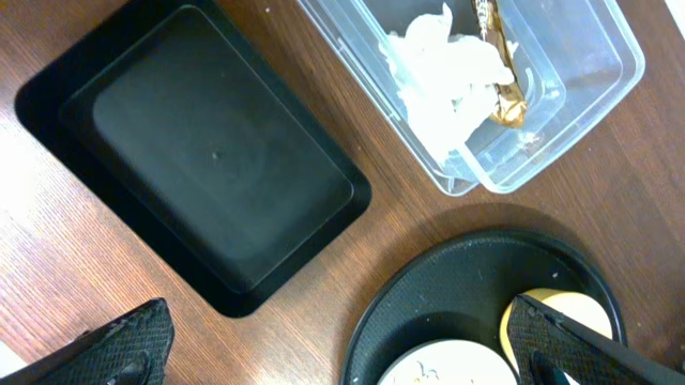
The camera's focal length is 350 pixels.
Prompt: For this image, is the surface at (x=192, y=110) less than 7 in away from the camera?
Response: No

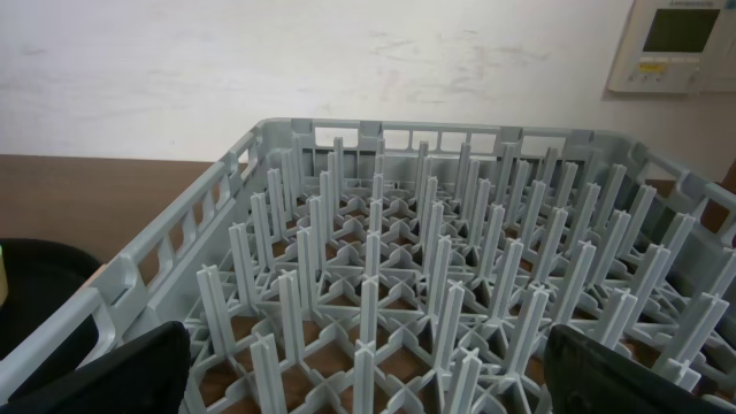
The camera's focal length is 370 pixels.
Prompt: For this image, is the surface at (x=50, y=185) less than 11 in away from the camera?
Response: No

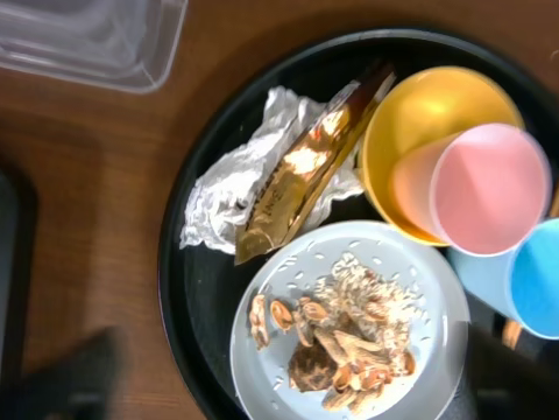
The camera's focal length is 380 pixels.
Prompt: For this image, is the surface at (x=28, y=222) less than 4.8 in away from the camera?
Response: No

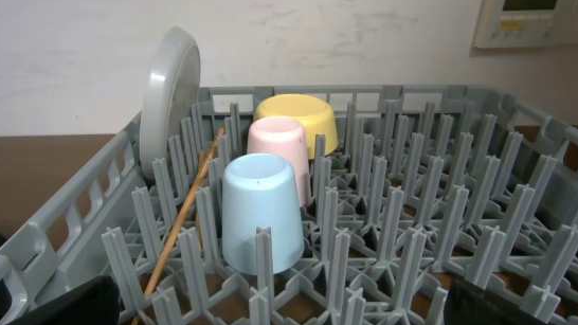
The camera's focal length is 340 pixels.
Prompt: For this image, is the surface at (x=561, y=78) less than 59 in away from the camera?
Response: Yes

